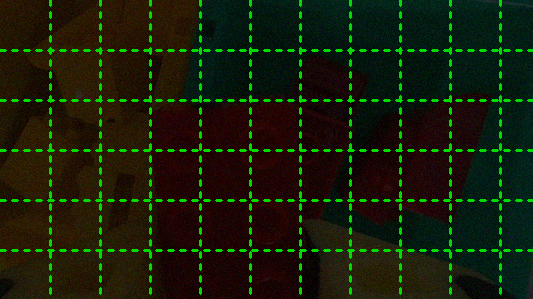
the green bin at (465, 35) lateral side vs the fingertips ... Right
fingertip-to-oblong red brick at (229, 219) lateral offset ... 1 millimeter left
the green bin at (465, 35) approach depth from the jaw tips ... 83 millimeters
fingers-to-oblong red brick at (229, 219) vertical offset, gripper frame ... 14 millimeters up
